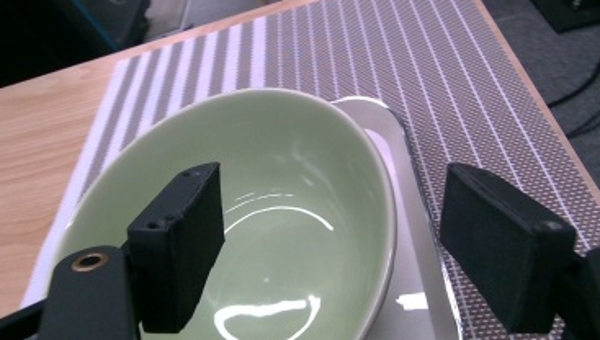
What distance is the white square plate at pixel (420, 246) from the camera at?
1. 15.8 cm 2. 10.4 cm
1
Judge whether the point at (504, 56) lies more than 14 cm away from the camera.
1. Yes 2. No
1
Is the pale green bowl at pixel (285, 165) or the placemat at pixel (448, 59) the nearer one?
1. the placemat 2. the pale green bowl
2
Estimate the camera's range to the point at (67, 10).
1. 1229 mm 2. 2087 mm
1
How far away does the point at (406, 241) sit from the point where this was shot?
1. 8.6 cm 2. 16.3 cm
2
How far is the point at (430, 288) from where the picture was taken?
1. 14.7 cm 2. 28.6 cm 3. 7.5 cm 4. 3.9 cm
1
